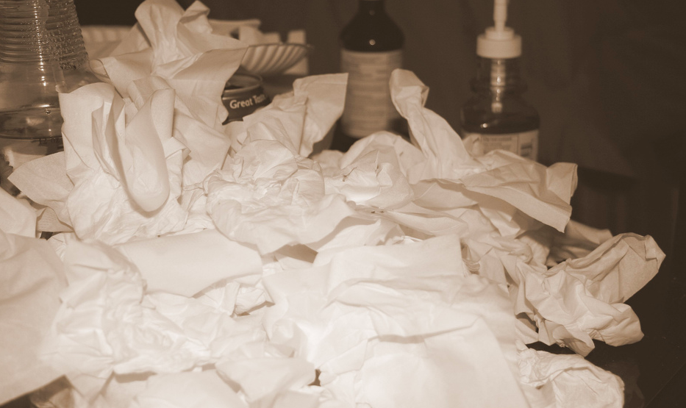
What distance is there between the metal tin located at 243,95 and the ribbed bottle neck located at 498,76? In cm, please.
Looks like 23.1 cm.
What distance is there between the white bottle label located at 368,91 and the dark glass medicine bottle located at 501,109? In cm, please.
Looks like 15.3 cm.
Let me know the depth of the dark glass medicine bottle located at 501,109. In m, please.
Around 0.837 m.
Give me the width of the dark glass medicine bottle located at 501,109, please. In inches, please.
That'd be about 2.5 in.
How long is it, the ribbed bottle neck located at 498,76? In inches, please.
I make the ribbed bottle neck located at 498,76 about 1.7 in.
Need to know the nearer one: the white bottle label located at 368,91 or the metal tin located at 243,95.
The nearer one is the metal tin.
